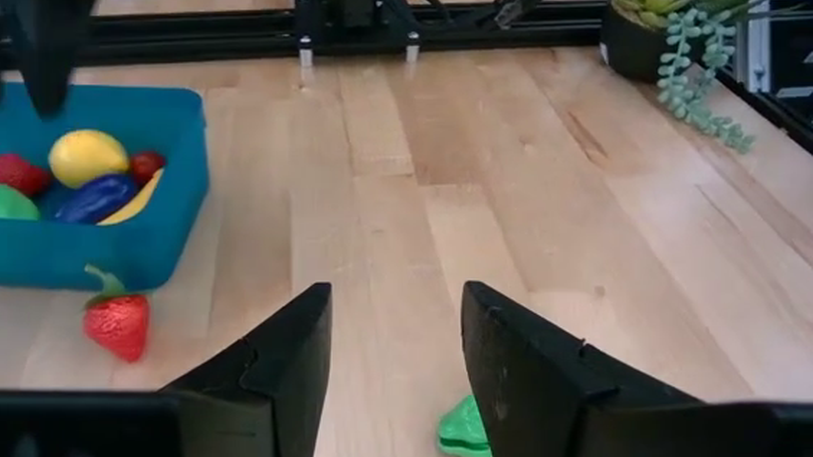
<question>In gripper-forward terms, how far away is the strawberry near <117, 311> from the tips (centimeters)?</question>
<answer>~10.6 cm</answer>
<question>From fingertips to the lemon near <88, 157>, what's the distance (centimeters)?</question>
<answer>~27.2 cm</answer>
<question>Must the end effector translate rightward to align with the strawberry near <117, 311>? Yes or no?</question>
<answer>No</answer>
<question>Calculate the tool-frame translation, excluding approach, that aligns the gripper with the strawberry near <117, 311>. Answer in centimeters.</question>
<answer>13.0 cm to the left; 6.6 cm down</answer>
